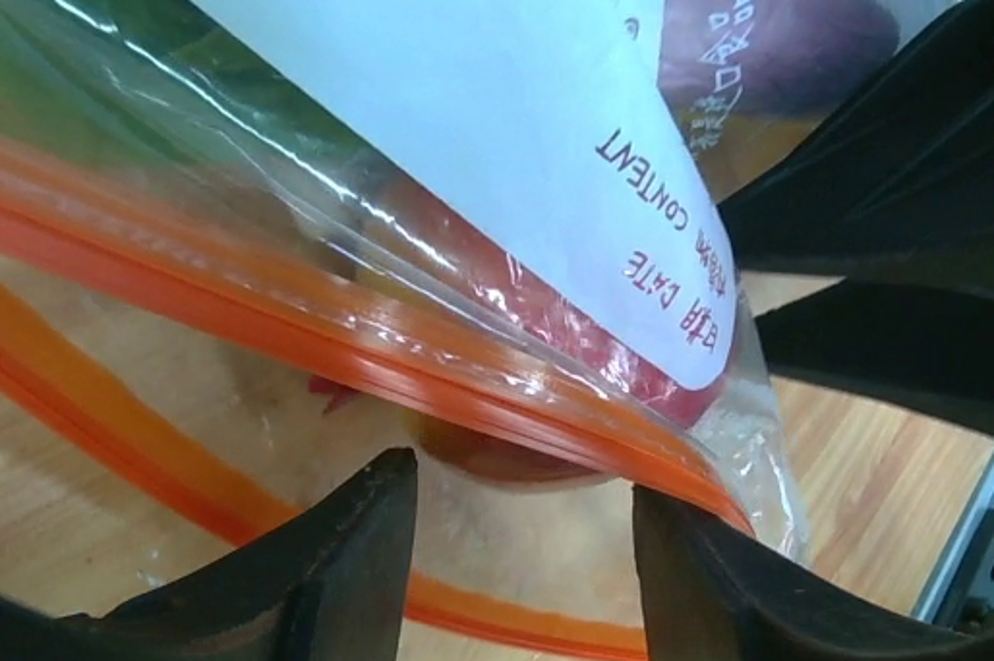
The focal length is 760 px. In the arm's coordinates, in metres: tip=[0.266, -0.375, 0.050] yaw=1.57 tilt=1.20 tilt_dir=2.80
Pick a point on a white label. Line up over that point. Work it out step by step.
White label: pixel (465, 39)
Spot straight below the gripper: (522, 477)
Offset right in the picture ≈ -0.054 m
Offset up in the picture ≈ 0.043 m
Picture right, in the arm's axes = (cos(yaw), sin(yaw)) = (cos(1.57), sin(1.57)) = (0.001, 1.000)
Picture up, in the arm's axes = (-sin(yaw), cos(yaw)) = (-1.000, 0.001)
Move = offset right * picture right + offset up * picture up = -0.054 * (0.001, 1.000) + 0.043 * (-1.000, 0.001) = (-0.043, -0.054) m
Goal = tip + move = (0.266, -0.375) + (-0.043, -0.054) = (0.223, -0.429) m
Distance to move = sqrt((-0.043)^2 + (-0.054)^2) = 0.069 m
Lined up before the move (within 0.02 m)? 0.069 >= 0.02, so no
